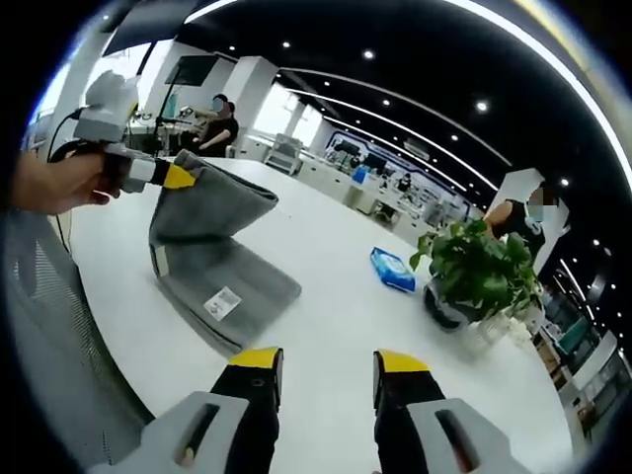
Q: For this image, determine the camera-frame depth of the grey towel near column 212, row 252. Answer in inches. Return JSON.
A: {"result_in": 12.3}
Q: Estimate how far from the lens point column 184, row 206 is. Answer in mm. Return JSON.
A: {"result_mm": 226}
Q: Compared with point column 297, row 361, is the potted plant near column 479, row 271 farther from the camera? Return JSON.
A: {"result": true}
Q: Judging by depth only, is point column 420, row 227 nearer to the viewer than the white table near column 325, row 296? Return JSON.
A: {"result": false}
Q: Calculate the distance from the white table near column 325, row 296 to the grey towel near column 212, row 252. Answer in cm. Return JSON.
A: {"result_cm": 21.8}
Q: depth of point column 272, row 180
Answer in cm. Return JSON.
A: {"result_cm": 94.2}
